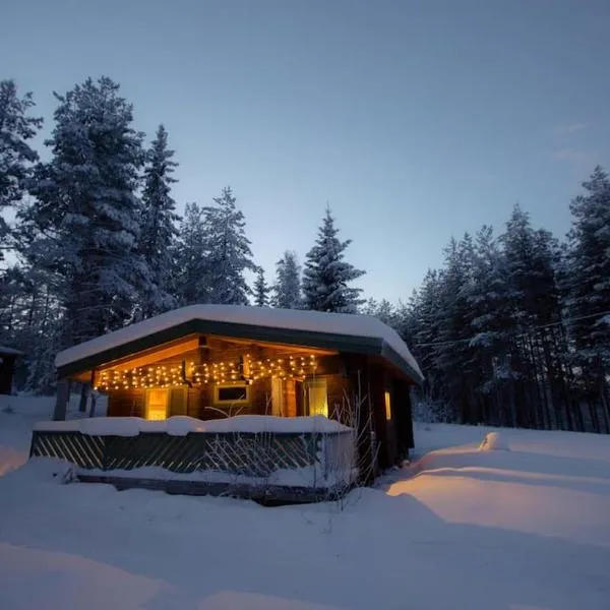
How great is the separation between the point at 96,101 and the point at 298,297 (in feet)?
78.4

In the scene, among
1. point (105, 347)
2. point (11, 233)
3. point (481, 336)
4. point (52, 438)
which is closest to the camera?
point (52, 438)

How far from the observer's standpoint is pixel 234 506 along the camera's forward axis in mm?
6320

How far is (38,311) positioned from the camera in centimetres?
4156

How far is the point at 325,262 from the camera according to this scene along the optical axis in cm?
2627

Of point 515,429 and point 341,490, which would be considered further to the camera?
point 515,429

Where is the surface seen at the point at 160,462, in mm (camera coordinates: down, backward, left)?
(2992, -7680, 2759)

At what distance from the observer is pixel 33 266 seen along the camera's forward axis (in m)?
17.6

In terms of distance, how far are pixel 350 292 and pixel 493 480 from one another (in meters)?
19.5

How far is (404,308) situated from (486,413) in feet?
54.1

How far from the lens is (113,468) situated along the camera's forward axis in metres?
8.05

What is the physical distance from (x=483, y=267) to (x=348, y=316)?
23.3 meters

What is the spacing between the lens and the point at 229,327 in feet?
32.0

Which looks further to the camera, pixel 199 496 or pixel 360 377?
pixel 360 377

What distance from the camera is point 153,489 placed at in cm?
745

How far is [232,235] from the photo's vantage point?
27594 mm

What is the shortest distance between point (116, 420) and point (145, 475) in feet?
4.48

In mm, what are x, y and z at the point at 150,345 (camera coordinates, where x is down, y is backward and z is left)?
(1023, -10273, 3924)

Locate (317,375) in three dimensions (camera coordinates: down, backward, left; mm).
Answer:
(1789, -10211, -322)

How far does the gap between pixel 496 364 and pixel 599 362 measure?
5781 mm

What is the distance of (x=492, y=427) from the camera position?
76.1 feet

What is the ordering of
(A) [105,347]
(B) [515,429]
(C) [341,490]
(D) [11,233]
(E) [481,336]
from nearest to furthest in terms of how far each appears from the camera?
1. (C) [341,490]
2. (A) [105,347]
3. (D) [11,233]
4. (B) [515,429]
5. (E) [481,336]

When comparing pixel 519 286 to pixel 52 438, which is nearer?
pixel 52 438
